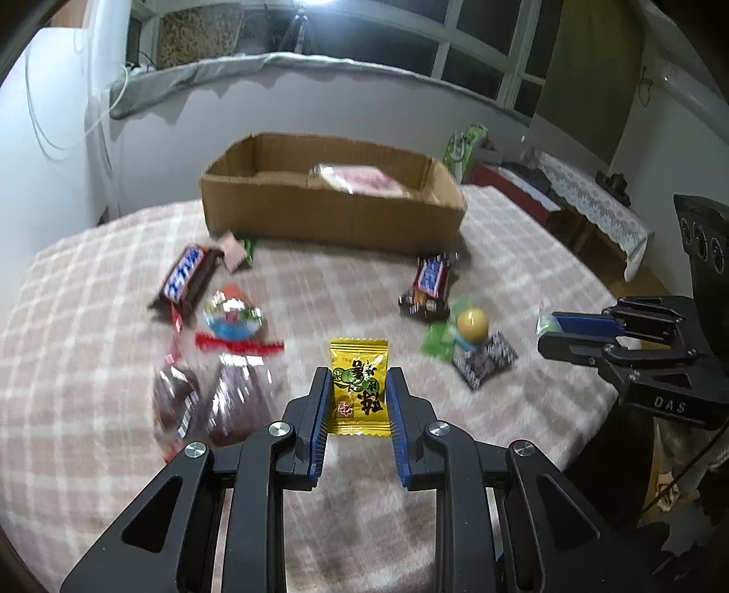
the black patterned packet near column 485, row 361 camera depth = 187mm.
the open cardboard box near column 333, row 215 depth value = 237mm.
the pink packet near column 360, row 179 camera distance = 284mm.
